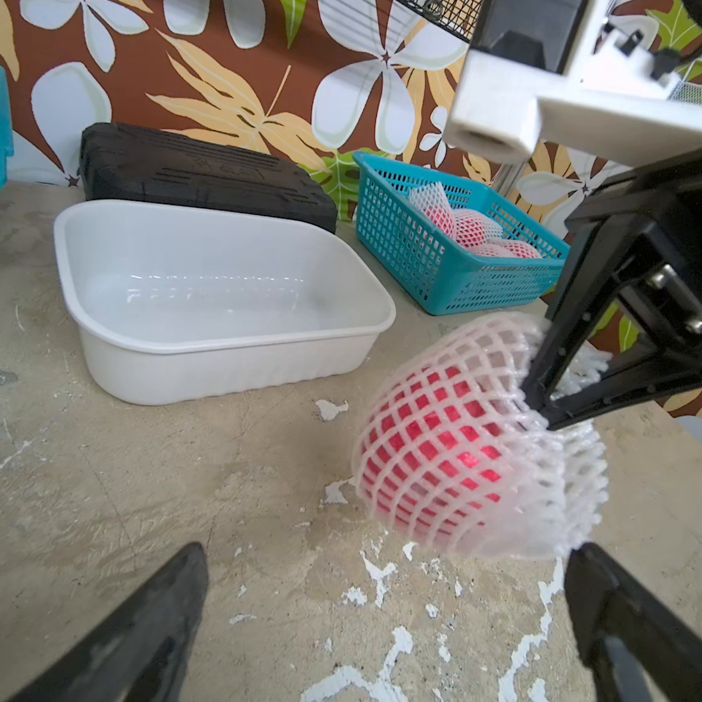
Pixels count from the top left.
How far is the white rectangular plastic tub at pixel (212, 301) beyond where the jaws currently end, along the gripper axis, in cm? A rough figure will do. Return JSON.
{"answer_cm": 28}

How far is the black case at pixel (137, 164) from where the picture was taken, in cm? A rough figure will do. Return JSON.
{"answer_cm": 36}

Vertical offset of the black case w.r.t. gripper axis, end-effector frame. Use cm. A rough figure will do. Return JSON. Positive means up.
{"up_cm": 6}

